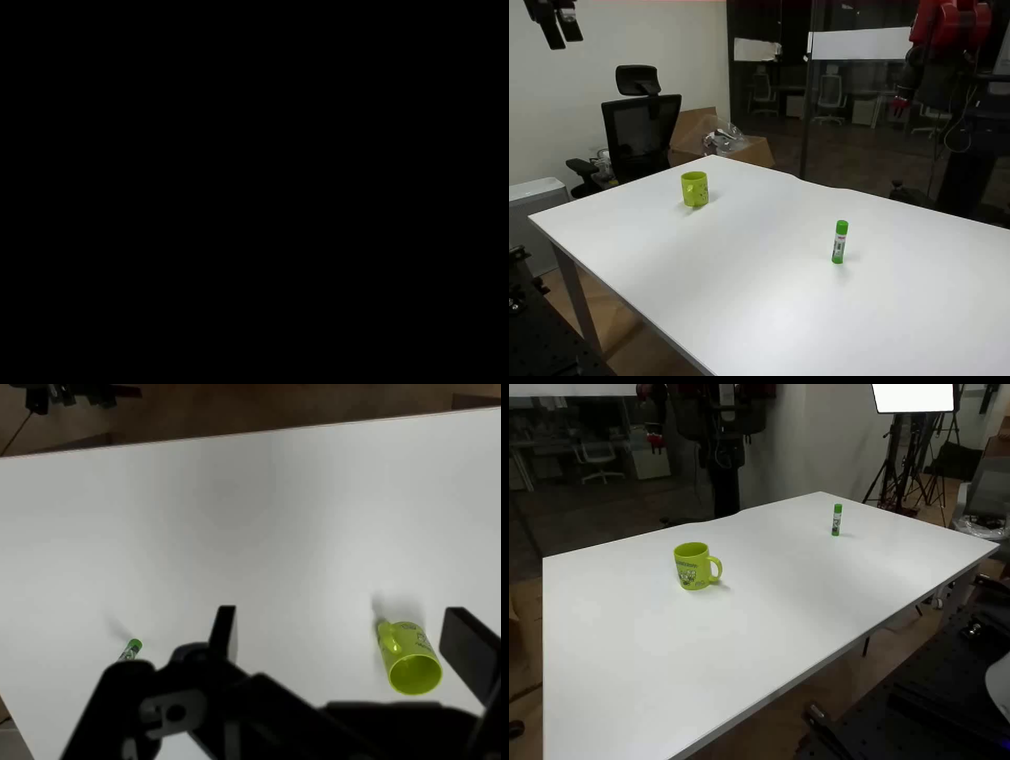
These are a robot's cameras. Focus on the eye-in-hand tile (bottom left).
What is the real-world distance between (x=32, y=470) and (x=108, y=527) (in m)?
0.14

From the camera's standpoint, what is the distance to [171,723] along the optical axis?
11.6 centimetres

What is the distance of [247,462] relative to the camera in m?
0.59

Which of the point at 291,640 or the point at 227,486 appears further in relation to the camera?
the point at 291,640

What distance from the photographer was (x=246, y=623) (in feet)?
2.34

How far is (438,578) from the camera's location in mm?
627

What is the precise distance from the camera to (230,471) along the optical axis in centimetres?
59.5

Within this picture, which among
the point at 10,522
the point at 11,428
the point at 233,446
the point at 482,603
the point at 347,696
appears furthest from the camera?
the point at 11,428

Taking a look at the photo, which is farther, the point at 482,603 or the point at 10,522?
the point at 10,522

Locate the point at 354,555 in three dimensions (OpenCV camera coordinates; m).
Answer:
(0.173, -0.027, 0.628)

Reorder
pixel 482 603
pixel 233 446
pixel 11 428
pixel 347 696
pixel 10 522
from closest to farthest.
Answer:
pixel 233 446 < pixel 482 603 < pixel 10 522 < pixel 347 696 < pixel 11 428

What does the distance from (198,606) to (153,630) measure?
11.0cm

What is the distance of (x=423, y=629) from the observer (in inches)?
26.52

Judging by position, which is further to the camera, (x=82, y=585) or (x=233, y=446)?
(x=82, y=585)

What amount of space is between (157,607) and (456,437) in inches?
22.31

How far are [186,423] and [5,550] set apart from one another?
0.98 meters

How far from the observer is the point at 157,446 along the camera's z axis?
594 mm

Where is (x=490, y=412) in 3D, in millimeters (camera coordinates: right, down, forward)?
(330, -220, 512)

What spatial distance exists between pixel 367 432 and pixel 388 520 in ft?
0.45

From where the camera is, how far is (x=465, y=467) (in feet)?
1.79

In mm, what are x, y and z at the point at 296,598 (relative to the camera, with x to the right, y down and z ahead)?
(83, 47, 678)

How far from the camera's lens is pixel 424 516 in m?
0.58

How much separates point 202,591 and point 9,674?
19.56 inches
